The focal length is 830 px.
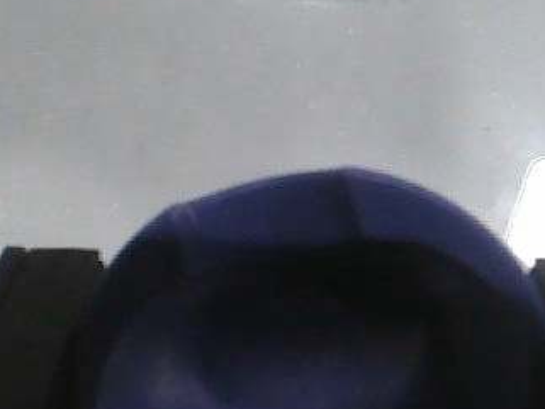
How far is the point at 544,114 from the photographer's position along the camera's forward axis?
153 millimetres

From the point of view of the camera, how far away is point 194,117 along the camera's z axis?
0.16 metres

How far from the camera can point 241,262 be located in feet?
0.31

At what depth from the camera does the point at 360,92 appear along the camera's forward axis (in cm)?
15.3

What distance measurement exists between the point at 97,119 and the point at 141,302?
0.226ft

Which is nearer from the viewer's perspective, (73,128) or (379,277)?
(379,277)

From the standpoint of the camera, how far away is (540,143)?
15.5 centimetres

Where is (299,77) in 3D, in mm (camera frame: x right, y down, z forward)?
(5, -24, 153)

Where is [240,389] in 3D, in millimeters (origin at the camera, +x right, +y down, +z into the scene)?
(-4, 21, 100)

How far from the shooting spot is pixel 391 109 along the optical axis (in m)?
0.15

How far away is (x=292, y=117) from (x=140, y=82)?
0.03 m

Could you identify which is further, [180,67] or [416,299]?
[180,67]

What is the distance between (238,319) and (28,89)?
0.08m

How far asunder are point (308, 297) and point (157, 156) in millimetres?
70

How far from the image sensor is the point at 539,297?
0.10m

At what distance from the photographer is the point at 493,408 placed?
0.320ft

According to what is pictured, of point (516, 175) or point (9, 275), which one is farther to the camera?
point (516, 175)

